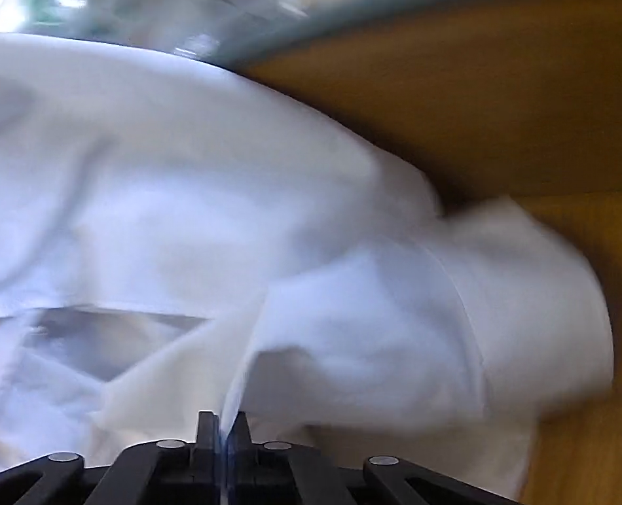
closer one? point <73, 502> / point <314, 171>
point <73, 502>
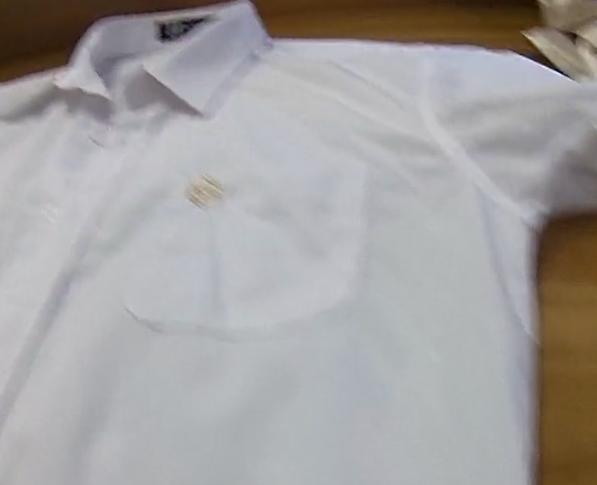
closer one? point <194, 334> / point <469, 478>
point <469, 478>
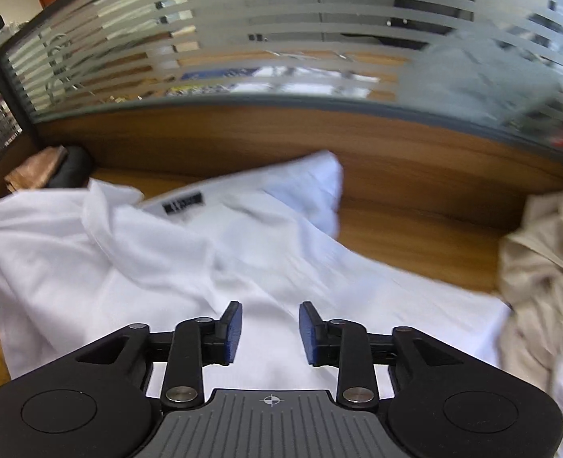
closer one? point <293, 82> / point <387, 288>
point <387, 288>
